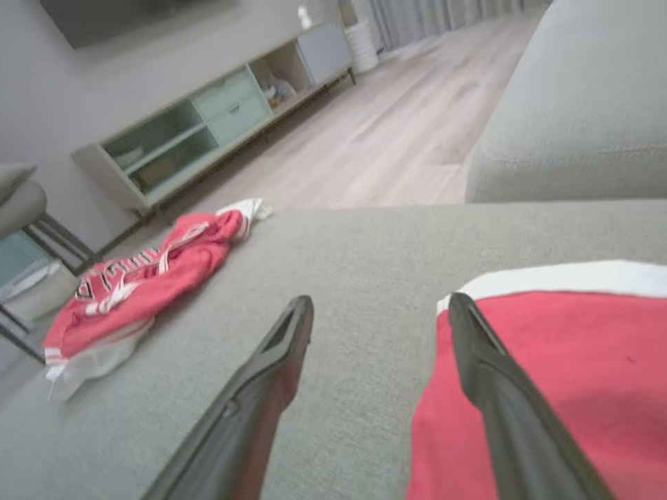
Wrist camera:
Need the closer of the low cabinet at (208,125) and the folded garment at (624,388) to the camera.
The folded garment
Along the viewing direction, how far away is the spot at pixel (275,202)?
~161.8 cm
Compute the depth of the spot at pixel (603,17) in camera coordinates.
~63.4 cm
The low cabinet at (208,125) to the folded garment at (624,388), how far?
~227.0 cm
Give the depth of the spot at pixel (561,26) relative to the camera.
~71.3 cm
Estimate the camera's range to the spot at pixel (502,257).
~24.1 cm
